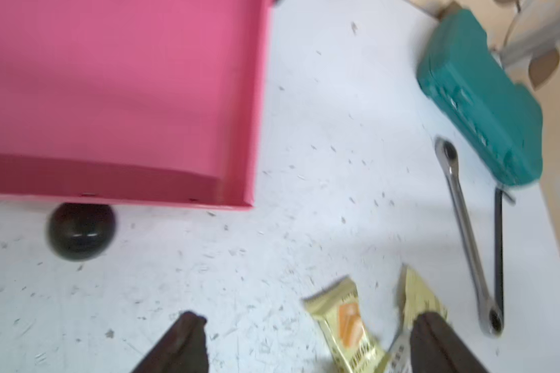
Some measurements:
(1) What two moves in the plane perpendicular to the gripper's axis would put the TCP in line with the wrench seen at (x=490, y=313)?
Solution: right 0.210m, then down 0.265m
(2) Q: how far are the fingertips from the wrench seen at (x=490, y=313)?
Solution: 0.395m
